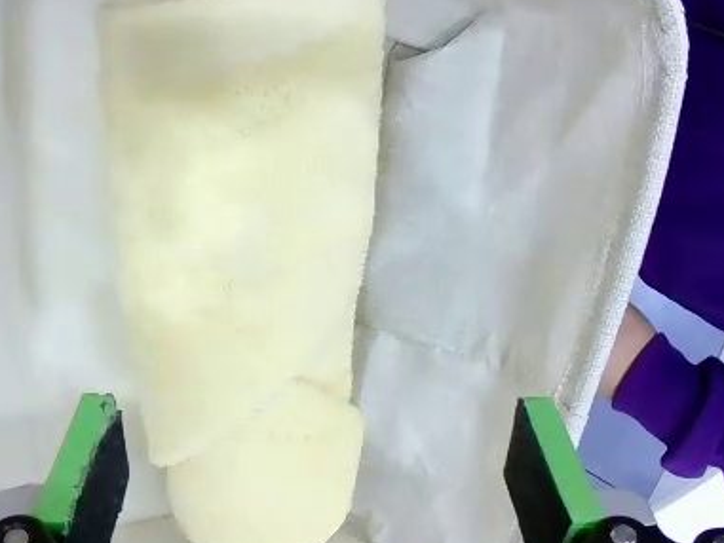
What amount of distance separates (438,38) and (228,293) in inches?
5.01

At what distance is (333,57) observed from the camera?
0.579 feet

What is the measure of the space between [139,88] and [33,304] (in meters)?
0.104

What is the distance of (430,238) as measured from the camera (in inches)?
10.71

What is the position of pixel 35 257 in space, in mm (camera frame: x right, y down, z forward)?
(-112, -4, 218)

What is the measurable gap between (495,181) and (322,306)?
8.8cm

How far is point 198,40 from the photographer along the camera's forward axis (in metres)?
0.156

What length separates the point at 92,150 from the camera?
21.4 cm

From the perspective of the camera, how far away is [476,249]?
0.264 metres

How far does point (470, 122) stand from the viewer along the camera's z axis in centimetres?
25.7

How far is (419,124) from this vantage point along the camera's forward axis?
0.263 meters

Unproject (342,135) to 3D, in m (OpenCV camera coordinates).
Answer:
(-0.005, -0.038, 0.192)

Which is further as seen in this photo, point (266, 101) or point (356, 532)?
point (356, 532)

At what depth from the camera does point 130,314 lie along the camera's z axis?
201mm

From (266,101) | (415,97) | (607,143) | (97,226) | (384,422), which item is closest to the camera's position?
(266,101)

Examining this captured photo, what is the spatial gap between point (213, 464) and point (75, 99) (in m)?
0.131

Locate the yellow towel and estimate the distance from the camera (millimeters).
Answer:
(253, 236), 191 millimeters

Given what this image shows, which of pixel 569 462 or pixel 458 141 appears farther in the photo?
pixel 458 141
